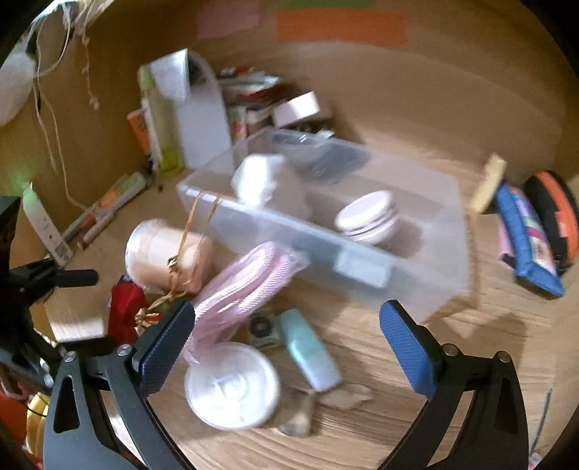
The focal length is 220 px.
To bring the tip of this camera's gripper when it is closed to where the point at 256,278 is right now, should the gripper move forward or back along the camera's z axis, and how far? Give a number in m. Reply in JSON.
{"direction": "forward", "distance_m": 0.024}

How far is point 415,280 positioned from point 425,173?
152 mm

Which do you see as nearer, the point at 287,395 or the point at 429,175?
the point at 287,395

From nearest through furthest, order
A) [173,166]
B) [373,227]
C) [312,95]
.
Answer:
1. [373,227]
2. [312,95]
3. [173,166]

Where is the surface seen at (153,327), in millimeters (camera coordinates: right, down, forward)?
(-55, 36, 76)

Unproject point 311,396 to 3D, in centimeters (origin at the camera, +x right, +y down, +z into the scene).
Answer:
(1.9, 11.5, 13.6)

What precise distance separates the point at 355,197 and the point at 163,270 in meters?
0.25

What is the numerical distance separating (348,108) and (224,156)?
22.2 cm

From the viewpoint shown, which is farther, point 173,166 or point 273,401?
point 173,166

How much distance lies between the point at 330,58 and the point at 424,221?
0.28 m

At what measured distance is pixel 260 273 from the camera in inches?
6.13

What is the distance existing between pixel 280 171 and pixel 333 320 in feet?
0.45

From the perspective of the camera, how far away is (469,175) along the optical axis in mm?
272

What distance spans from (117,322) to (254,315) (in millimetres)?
133

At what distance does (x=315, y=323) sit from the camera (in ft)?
0.58

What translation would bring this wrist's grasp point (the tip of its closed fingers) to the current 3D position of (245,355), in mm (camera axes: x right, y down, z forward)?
(-28, 40, 4)

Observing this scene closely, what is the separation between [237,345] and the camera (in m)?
0.14

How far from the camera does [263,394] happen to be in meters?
0.12

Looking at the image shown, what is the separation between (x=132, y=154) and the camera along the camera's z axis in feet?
1.16

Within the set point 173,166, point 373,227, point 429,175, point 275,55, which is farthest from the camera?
point 173,166

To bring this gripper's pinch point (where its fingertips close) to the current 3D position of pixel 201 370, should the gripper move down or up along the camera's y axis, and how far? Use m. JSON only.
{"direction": "down", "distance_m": 0.052}

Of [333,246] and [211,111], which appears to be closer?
[333,246]

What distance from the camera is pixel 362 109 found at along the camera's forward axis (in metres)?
0.30

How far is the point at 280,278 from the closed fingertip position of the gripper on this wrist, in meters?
0.03

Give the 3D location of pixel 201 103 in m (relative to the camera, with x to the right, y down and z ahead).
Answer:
(-0.124, -0.203, 0.269)

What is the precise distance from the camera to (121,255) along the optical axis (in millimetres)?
238

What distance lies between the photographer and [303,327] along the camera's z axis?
16.3cm
